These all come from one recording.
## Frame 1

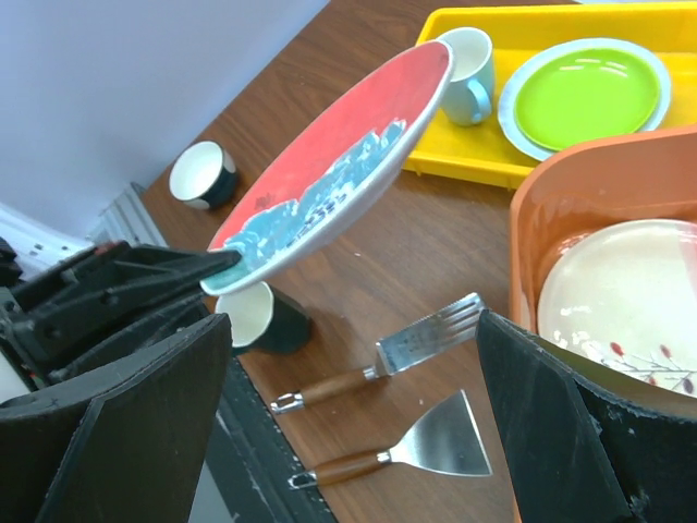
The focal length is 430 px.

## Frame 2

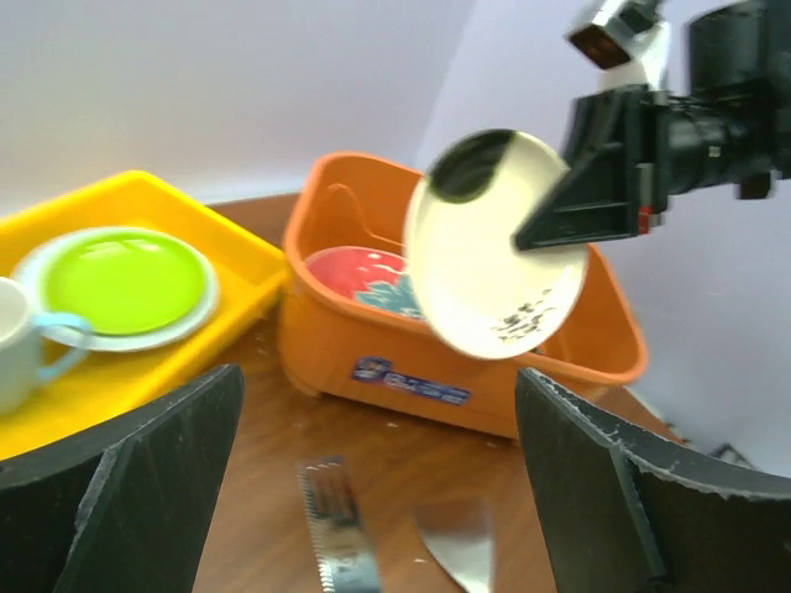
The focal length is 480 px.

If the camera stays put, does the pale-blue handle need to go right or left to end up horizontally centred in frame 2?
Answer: right
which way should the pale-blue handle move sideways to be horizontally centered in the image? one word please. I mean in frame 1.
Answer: left
